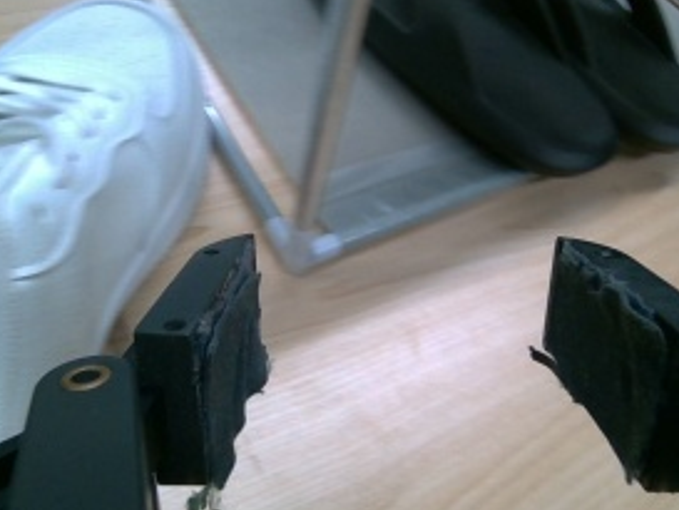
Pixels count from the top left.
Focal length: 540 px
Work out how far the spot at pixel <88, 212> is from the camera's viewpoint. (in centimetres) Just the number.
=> 15.7
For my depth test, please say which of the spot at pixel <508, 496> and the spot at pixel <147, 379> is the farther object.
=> spot at pixel <508, 496>
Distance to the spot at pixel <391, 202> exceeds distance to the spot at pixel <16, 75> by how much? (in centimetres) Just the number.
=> 8.5
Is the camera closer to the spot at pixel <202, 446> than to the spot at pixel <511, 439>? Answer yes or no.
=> yes
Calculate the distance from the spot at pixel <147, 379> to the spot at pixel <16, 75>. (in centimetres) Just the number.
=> 17.5
